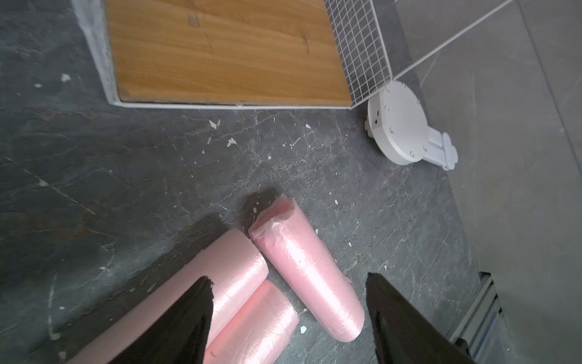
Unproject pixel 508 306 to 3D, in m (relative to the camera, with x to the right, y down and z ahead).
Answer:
(0.506, 0.287, 0.472)

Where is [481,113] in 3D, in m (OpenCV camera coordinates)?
(0.437, -0.129, 0.465)

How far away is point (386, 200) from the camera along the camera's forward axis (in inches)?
13.26

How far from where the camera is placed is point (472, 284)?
43.1cm

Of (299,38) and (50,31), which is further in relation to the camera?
(299,38)

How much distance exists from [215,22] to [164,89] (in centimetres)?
9.9

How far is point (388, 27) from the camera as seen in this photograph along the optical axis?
1.569ft

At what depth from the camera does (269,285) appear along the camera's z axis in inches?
6.95

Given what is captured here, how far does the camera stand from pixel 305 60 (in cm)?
28.7

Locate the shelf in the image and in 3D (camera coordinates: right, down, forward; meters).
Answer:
[226, 53], at (-0.070, -0.124, 0.224)

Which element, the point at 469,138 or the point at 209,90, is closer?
the point at 209,90

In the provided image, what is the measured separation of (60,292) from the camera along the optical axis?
0.444ft

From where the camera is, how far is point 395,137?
295mm

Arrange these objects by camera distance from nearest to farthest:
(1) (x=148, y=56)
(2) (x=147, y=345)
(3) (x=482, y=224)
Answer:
(2) (x=147, y=345) → (1) (x=148, y=56) → (3) (x=482, y=224)

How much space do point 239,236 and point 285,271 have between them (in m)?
0.057

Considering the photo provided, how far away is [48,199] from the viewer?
0.141 meters

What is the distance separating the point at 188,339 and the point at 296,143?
0.703 feet

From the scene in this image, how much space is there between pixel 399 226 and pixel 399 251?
39 mm
